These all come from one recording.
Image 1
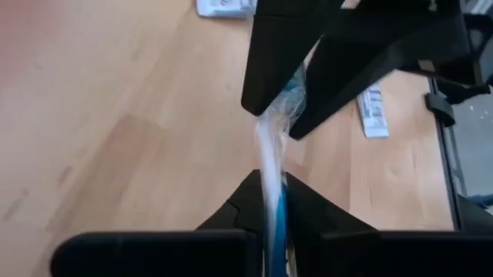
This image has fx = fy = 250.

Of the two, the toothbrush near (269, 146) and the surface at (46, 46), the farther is the surface at (46, 46).
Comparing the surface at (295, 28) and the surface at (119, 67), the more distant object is the surface at (119, 67).
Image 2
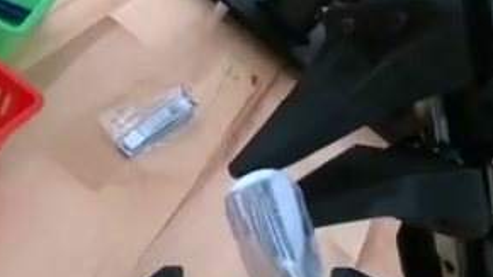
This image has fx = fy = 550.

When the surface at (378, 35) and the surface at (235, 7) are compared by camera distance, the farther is the surface at (235, 7).
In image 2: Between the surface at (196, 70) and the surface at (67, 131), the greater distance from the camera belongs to the surface at (196, 70).
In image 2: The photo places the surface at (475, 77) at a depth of 192 mm.
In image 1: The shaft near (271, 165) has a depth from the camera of 88 mm.
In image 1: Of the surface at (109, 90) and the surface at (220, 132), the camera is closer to the surface at (109, 90).
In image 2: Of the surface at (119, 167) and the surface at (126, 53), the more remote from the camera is the surface at (126, 53).
